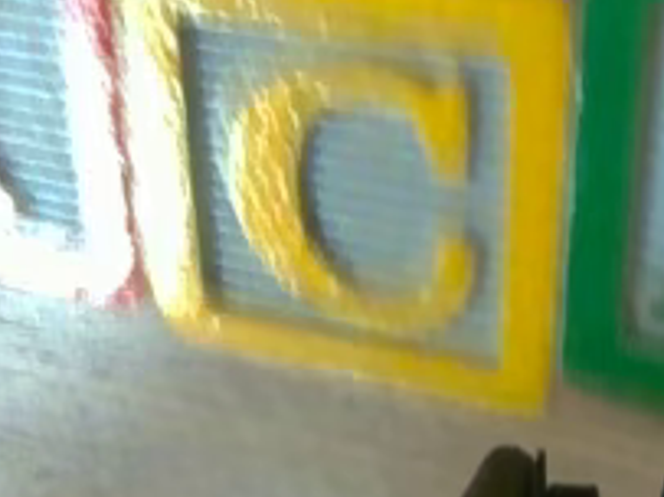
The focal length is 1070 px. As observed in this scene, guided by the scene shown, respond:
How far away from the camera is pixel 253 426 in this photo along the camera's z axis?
129 mm

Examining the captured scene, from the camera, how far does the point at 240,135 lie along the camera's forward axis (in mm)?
72

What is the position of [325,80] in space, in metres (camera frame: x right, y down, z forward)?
(0.000, -0.011, 0.067)

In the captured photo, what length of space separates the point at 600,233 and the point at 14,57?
4.3 cm

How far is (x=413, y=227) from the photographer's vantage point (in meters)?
0.069

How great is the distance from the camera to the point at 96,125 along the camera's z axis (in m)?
0.078

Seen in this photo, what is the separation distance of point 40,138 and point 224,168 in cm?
1.5

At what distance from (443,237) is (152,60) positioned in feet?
0.074

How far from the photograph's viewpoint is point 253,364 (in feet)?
0.410

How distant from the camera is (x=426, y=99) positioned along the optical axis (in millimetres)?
64

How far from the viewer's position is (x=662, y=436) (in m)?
0.106

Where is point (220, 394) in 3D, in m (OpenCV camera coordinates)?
(-0.012, 0.016, 0.129)

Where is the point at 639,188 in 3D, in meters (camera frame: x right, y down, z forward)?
(0.017, -0.003, 0.059)

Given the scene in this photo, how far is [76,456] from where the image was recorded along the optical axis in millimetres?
145

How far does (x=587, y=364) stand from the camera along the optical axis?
66 mm

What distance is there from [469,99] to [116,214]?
0.030m

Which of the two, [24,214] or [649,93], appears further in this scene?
[24,214]

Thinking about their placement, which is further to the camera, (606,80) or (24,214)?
(24,214)
